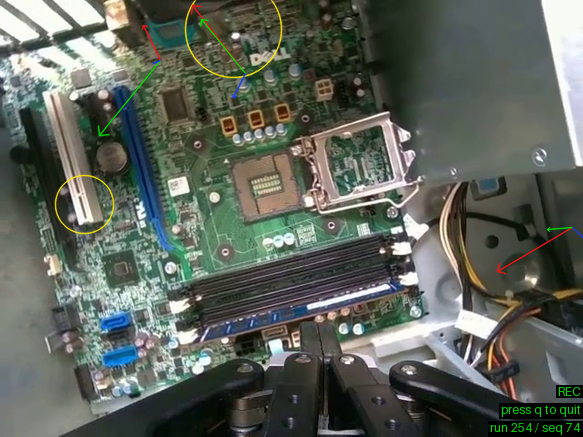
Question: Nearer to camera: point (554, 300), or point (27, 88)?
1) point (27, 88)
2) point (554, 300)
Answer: 2)

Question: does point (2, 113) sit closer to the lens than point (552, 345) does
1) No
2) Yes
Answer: 1)

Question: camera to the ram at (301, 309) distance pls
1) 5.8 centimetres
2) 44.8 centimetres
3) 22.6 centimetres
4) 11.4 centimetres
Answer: 3)

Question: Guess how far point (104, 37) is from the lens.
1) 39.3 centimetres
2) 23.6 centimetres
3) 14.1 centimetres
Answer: 2)

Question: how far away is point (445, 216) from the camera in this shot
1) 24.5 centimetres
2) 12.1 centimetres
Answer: 1)

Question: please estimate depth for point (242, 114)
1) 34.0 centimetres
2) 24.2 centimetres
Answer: 2)

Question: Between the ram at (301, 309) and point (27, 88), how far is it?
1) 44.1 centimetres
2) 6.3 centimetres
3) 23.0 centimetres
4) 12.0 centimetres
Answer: 3)

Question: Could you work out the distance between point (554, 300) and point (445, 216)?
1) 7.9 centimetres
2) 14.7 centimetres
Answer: 1)

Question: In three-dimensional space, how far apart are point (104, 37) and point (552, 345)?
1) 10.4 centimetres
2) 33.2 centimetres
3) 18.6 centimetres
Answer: 2)

